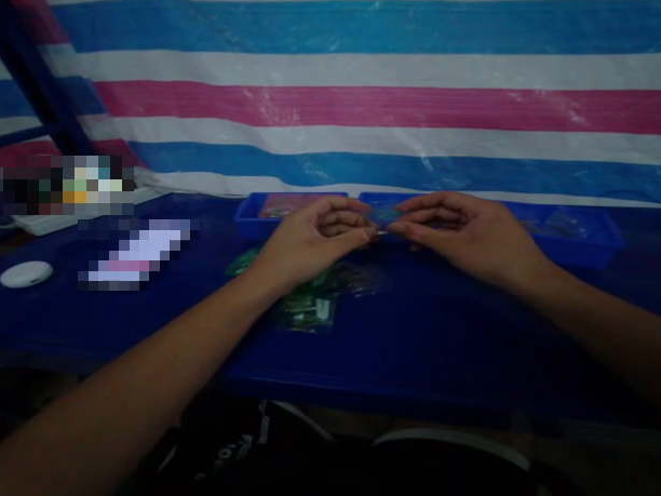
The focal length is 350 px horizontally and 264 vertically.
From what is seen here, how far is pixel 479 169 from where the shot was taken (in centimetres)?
56.3

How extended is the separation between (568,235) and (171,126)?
0.636 meters

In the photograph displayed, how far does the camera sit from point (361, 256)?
42.9 centimetres

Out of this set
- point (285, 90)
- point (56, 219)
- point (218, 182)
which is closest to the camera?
point (285, 90)

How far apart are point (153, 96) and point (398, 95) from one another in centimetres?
38.9

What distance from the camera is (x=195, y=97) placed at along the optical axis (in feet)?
1.655

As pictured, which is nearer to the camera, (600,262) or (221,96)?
(600,262)

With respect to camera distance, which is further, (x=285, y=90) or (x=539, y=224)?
(x=285, y=90)

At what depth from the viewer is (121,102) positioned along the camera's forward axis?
1.829 ft

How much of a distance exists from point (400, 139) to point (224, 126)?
28.5 centimetres

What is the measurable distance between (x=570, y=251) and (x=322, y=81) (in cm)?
42.6

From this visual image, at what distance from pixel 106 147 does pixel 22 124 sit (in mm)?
211

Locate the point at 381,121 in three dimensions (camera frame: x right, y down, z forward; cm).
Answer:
(7.7, -25.5, 51.3)

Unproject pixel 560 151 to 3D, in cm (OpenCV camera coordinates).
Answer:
(35.0, -19.5, 52.8)

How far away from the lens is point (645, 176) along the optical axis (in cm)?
52.9

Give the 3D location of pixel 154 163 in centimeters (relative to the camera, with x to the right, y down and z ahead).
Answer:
(-33.2, -21.0, 63.5)

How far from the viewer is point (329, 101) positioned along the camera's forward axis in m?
0.492

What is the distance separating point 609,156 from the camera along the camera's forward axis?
52.2cm

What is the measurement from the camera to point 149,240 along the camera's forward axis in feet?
1.487

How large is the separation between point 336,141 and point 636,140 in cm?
44.2

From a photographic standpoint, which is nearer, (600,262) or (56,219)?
(600,262)

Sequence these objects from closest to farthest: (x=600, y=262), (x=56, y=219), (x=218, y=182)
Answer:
(x=600, y=262) < (x=56, y=219) < (x=218, y=182)

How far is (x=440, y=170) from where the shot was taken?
0.560 meters
